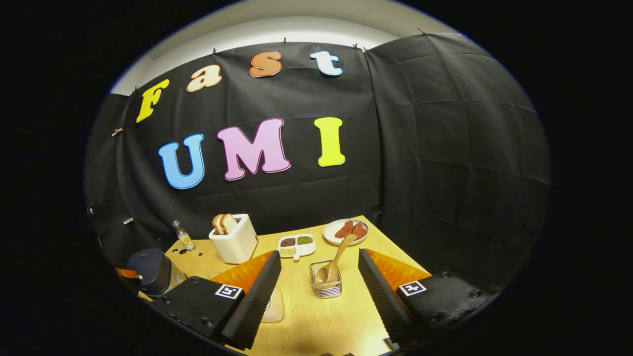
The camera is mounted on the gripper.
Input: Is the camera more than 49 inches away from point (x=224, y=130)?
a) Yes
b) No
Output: b)
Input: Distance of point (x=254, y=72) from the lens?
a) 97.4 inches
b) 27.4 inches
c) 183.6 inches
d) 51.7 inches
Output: b)
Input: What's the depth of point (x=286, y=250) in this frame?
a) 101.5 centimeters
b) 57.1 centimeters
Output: b)
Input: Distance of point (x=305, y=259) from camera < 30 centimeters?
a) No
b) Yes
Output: a)
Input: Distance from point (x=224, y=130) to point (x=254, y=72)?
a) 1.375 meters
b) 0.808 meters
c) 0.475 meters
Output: c)
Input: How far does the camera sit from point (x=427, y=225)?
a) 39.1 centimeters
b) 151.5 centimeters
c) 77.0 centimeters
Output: c)
